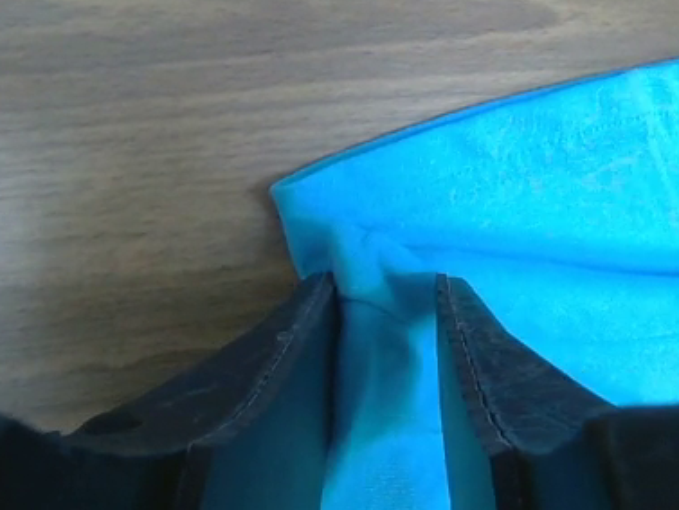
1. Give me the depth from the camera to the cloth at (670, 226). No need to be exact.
196 millimetres.
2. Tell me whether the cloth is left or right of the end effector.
Right.
